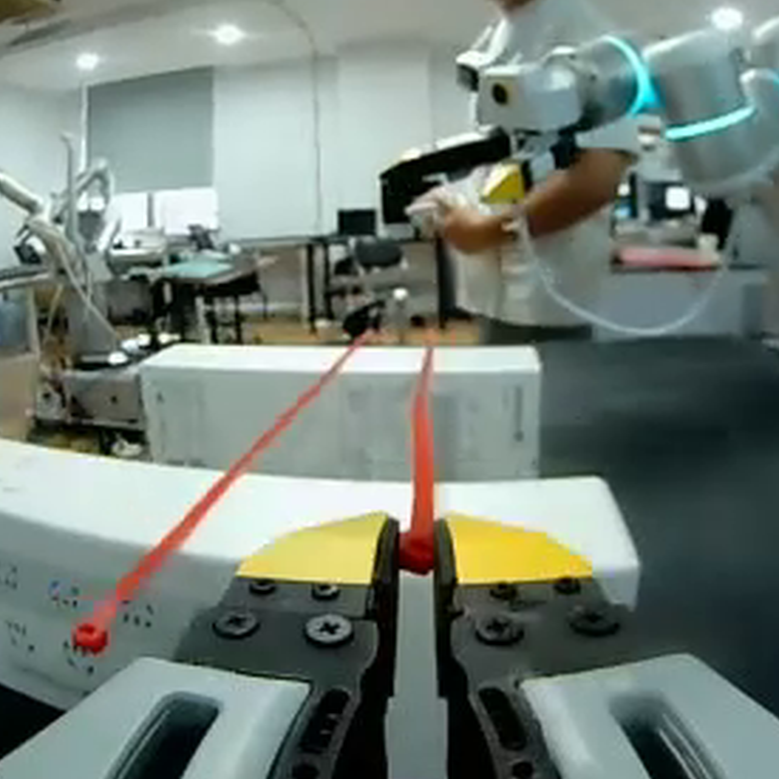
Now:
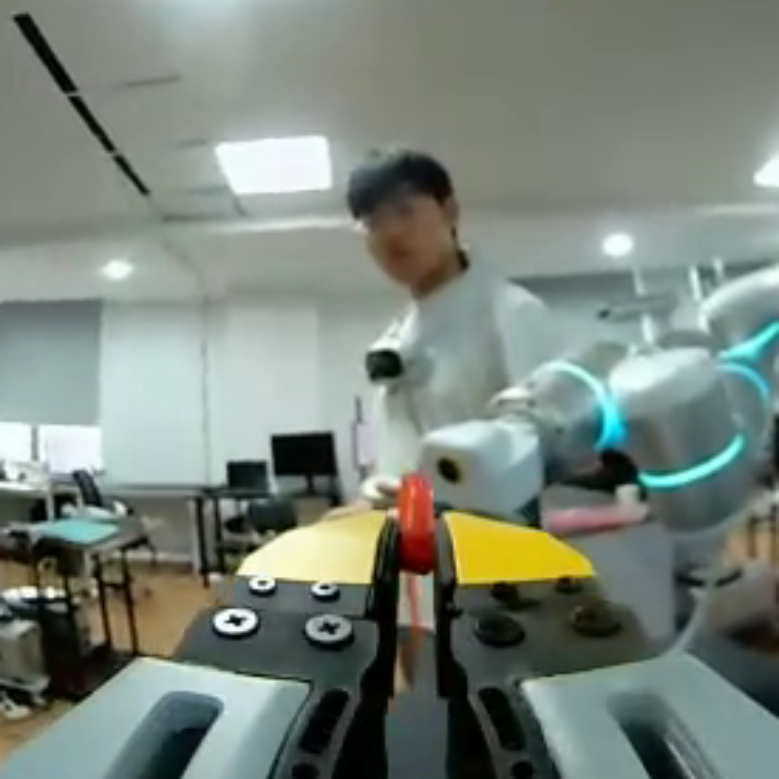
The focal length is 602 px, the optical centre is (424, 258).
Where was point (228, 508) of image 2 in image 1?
[337, 252]
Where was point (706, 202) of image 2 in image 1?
out of view
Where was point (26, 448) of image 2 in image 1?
[142, 216]
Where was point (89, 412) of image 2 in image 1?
[203, 174]
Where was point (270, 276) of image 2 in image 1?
[380, 31]
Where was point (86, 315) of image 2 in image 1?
[197, 83]
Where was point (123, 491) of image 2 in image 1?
[237, 242]
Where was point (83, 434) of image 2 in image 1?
[198, 196]
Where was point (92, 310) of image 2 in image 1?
[203, 77]
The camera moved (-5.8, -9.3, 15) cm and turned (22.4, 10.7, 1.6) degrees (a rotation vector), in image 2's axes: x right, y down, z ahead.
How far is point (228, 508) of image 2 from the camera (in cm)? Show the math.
Match in image 1: (337, 252)
Lens distortion: too large to triangulate
Depth by eye ≈ 436.6 cm
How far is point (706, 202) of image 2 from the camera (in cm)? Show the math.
Match in image 1: out of view, so can't triangulate
Depth by eye ≈ 456.4 cm
